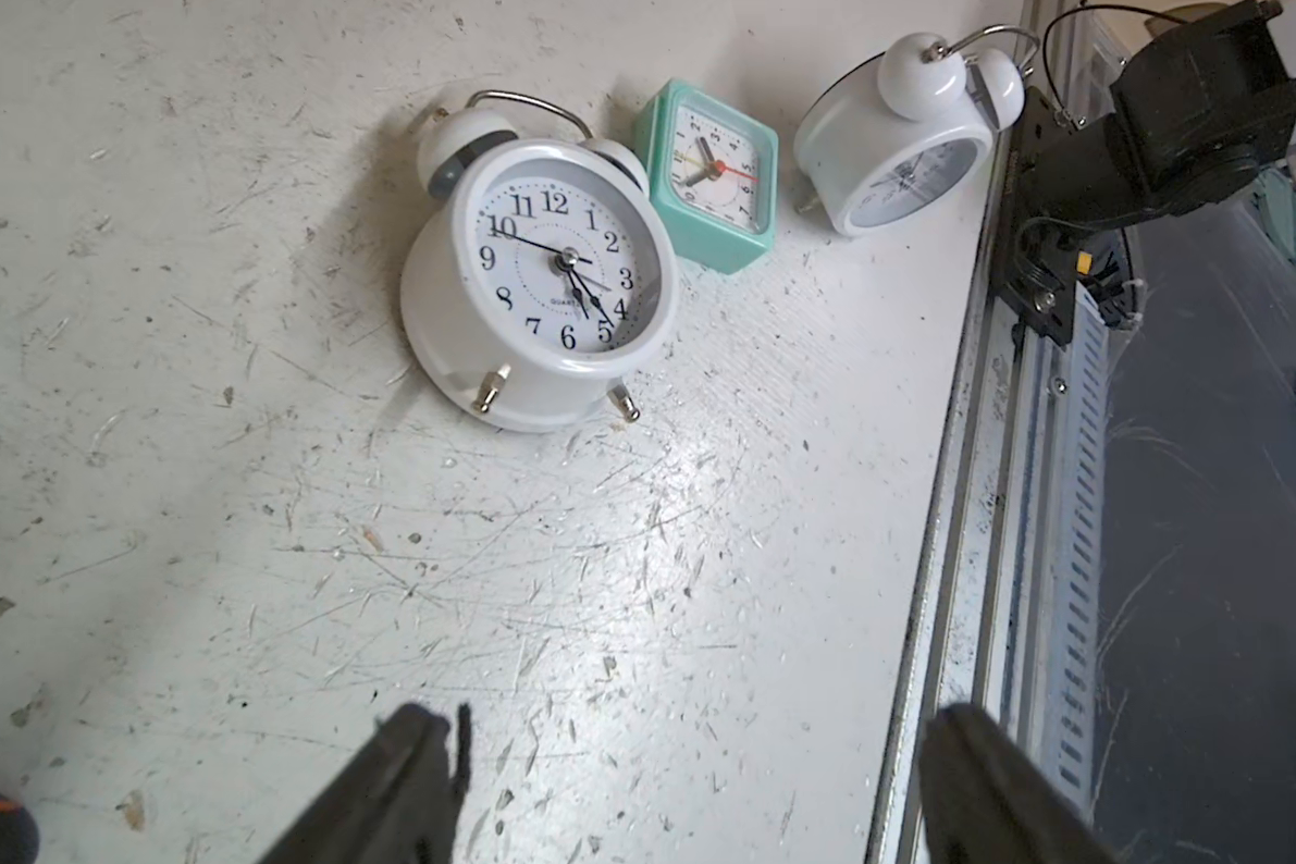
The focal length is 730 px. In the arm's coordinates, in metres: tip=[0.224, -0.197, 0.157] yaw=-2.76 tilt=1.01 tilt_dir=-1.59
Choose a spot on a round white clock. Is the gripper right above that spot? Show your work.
Round white clock: pixel (544, 264)
Going straight down, the gripper lands at: (421, 711)
Offset right in the image ≈ 0.012 m
Offset up in the image ≈ 0.122 m
Image right, in the arm's axes = (cos(yaw), sin(yaw)) = (cos(-2.76), sin(-2.76)) = (-0.928, -0.372)
Image up, in the arm's axes = (-sin(yaw), cos(yaw)) = (0.372, -0.928)
Move = offset right × image right + offset up × image up = 0.012 × (-0.928, -0.372) + 0.122 × (0.372, -0.928) = (0.034, -0.118) m
Goal = tip + move = (0.224, -0.197) + (0.034, -0.118) = (0.258, -0.315) m
Length of the move = √(0.034² + (-0.118)²) = 0.123 m
Lined up (within 0.02 m)? 0.123 ≥ 0.02, so no
